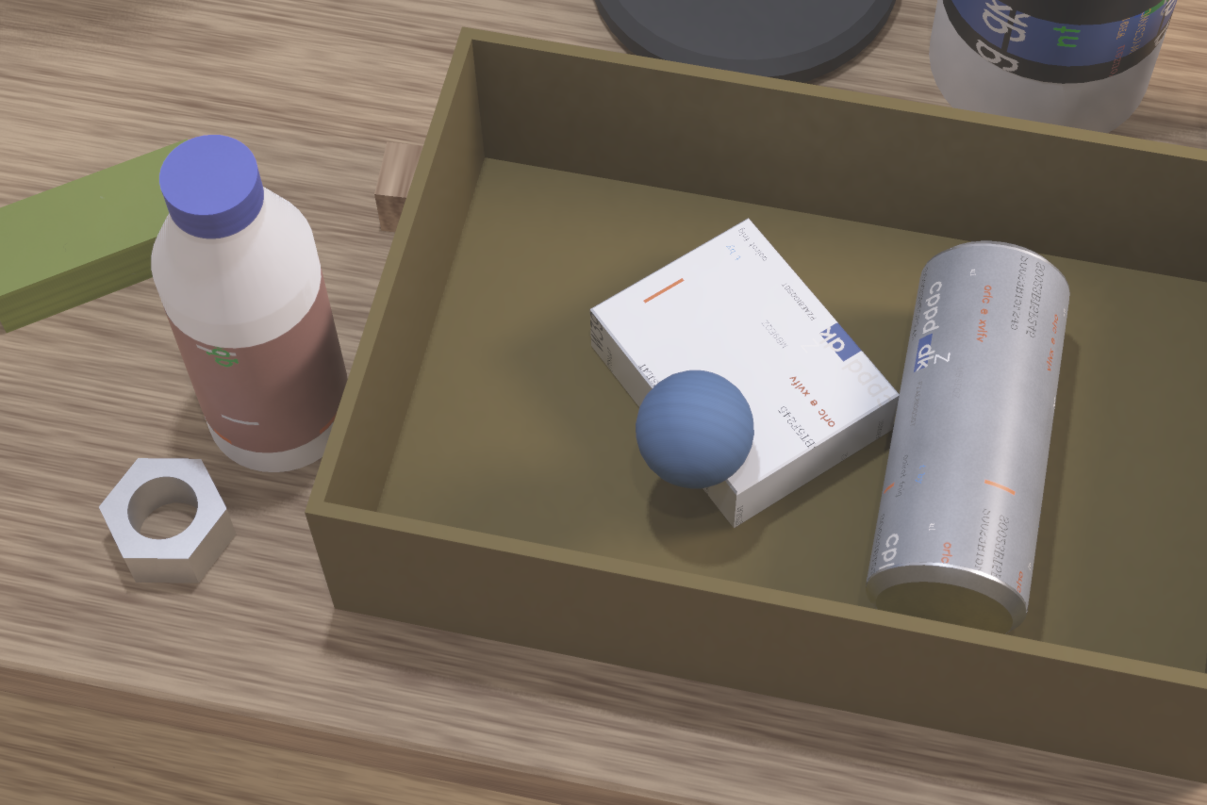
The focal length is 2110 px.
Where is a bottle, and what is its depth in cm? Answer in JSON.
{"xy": [247, 307], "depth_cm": 66.8}
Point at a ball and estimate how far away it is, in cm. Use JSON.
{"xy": [695, 429], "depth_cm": 68.9}
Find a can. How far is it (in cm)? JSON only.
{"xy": [971, 439], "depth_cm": 69.6}
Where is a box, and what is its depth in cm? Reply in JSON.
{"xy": [758, 350], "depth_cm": 74.6}
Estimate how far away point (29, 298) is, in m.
0.78
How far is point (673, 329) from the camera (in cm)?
75.1
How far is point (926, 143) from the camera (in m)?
0.75
